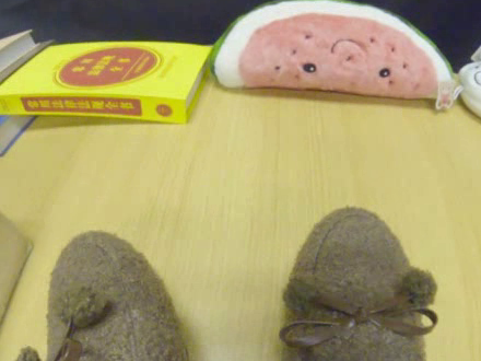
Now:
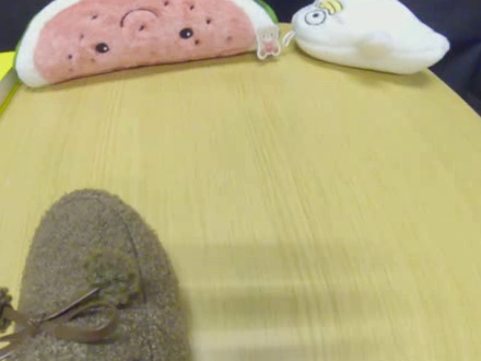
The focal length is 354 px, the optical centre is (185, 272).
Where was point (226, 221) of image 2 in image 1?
[429, 255]
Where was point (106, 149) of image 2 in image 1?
[323, 167]
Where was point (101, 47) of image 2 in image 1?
[308, 67]
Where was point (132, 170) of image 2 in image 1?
[351, 193]
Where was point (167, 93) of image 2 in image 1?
[365, 125]
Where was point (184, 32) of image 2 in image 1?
[383, 71]
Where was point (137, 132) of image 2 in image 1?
[347, 158]
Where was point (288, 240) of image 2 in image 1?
[469, 279]
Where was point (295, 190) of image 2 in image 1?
[473, 239]
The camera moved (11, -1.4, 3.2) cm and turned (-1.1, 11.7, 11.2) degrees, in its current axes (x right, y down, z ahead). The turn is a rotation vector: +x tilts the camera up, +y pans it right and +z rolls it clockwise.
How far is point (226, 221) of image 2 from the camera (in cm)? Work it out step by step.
Match in image 1: (429, 255)
Lens distortion: too large to triangulate
Estimated depth ≈ 23.4 cm
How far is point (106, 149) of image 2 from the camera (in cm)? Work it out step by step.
Match in image 1: (323, 167)
Lens distortion: too large to triangulate
Estimated depth ≈ 28.2 cm
